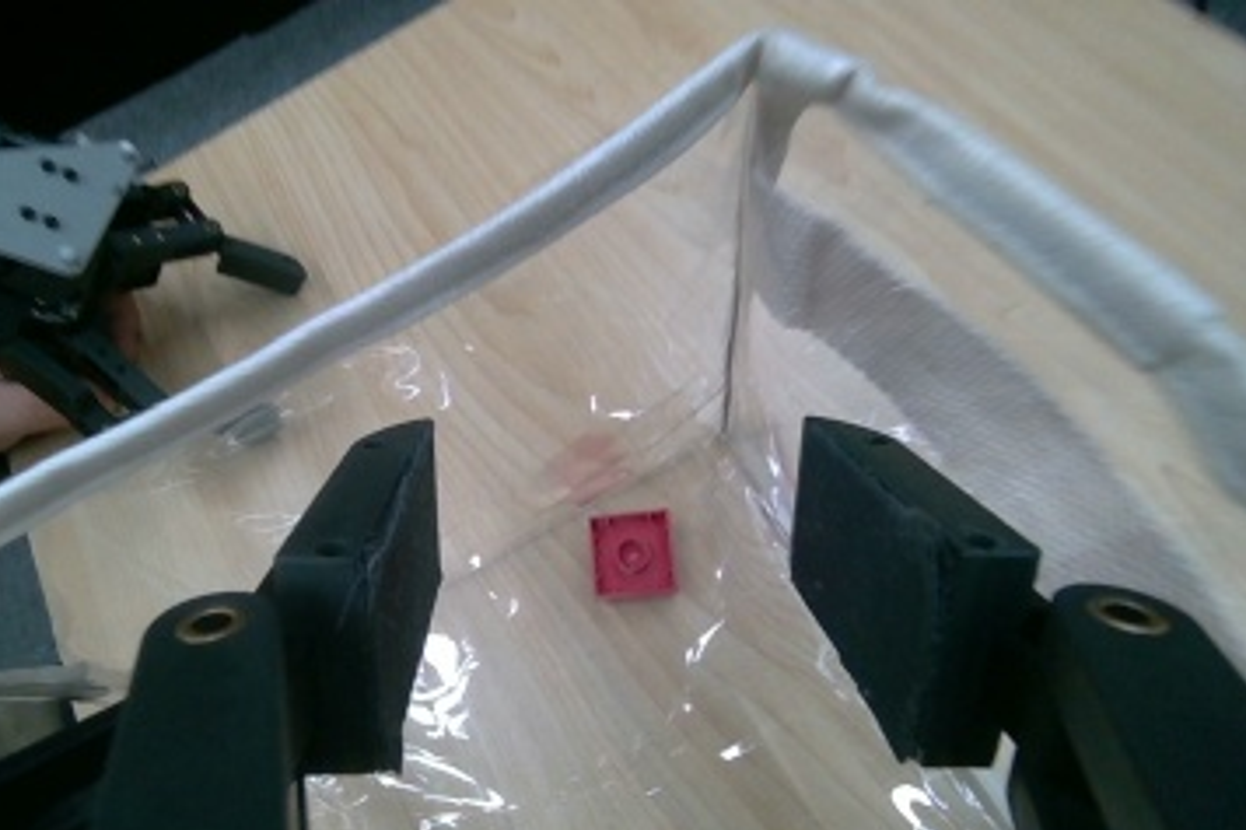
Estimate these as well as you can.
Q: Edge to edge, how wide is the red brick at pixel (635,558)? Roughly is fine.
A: Best guess: 3 centimetres.
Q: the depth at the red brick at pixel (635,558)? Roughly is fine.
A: The depth is 29 centimetres.
